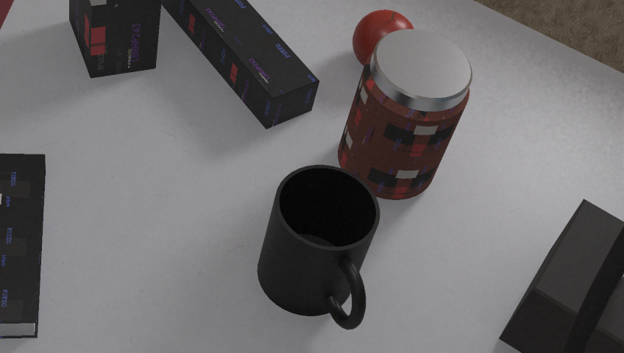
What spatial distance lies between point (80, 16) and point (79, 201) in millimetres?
173

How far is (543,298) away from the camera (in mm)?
694

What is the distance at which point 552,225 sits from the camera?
0.84 metres

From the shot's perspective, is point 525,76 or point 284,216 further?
point 525,76

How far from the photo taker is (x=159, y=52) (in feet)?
2.88

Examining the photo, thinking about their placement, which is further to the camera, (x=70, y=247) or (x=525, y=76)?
(x=525, y=76)

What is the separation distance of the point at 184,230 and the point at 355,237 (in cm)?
13.6

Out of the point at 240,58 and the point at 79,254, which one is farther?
the point at 240,58

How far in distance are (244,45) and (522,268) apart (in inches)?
12.03

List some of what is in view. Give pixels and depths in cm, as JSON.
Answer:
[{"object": "jar", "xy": [405, 112], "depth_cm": 73.5}, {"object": "mug", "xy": [321, 220], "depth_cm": 75.9}]

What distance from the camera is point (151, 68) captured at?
861 mm

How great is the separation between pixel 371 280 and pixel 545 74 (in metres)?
0.33

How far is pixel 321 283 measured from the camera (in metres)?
0.70

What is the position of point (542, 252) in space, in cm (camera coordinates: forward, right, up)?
(81.4, 19.5, -6.4)

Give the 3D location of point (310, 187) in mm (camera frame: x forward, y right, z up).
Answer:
(726, -1, -8)

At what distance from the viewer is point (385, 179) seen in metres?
0.79

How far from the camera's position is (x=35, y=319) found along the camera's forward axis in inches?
26.13

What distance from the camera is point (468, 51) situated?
3.151 ft
